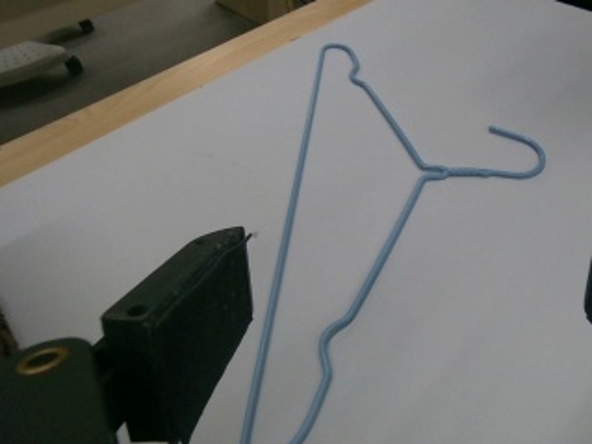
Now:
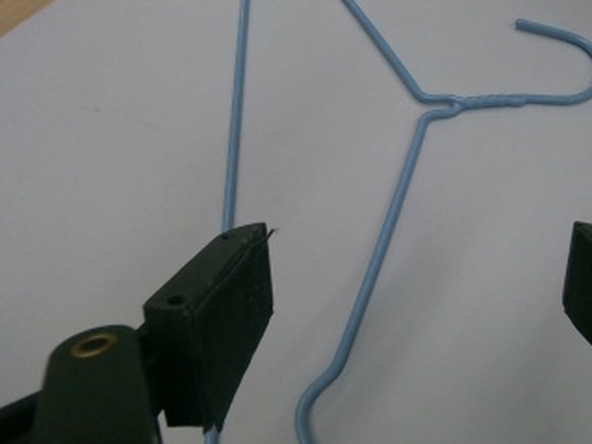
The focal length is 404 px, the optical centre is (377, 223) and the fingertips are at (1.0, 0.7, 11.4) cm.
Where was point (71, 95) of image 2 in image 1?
[192, 146]
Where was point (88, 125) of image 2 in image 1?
[201, 164]
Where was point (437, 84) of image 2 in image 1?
[433, 159]
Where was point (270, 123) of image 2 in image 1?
[320, 174]
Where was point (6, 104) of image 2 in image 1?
[149, 148]
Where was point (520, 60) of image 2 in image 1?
[489, 149]
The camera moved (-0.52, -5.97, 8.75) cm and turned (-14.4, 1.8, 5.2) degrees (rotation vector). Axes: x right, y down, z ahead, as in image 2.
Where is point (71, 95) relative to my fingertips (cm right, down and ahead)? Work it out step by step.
Same point in image 1: (192, 146)
Lens distortion: small
Without the rotation = (192, 146) rotated by (14.4, -1.8, -5.2) degrees = (149, 51)
Shift in x = 149 - 71 = 78 px
Pixels from centre = 149 - 377 = -228 px
Depth = (focal length · move right - pixels from centre · move ahead) / shift = (404 · (-0.52) - (-228) · 8.75) / 78 = (-210.08 - (-1995)) / 78 = 1784.92 / 78 = 22.9 cm
Right of the camera ≈ -17.5 cm
Down from the camera ≈ -7.3 cm
Offset = (right, down, depth) - fingertips = (-17.5, -7.3, 22.9) - (1.0, 0.7, 11.4) = (-18.5, -8.0, 11.5) cm
Is that point where the fingertips would close? no
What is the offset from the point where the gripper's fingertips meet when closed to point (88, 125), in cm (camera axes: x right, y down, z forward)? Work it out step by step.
Same point in image 1: (201, 164)
Lens distortion: small
Without the rotation = (201, 164) rotated by (14.4, -1.8, -5.2) degrees = (163, 71)
Shift in x = 163 - 88 = 75 px
Pixels from centre = 163 - 377 = -214 px
Depth = (focal length · move right - pixels from centre · move ahead) / shift = (404 · (-0.52) - (-214) · 8.75) / 75 = (-210.08 - (-1872.5)) / 75 = 1662.42 / 75 = 22.2 cm
Right of the camera ≈ -16.1 cm
Down from the camera ≈ -5.4 cm
Offset = (right, down, depth) - fingertips = (-16.1, -5.4, 22.2) - (1.0, 0.7, 11.4) = (-17.1, -6.1, 10.8) cm
Is that point where the fingertips would close? no
